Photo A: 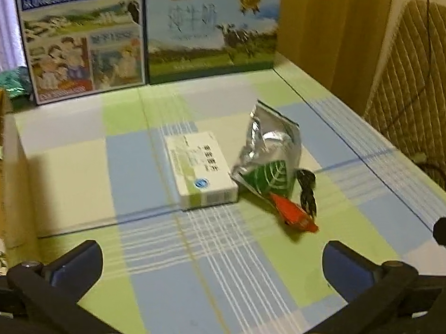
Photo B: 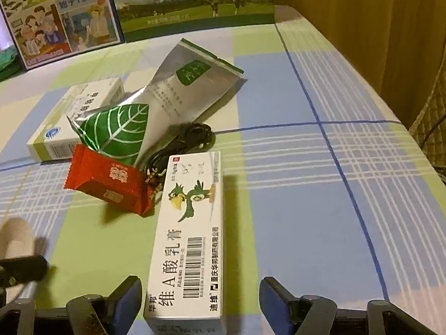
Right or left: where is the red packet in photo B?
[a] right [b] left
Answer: b
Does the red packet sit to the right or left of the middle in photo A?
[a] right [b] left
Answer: a
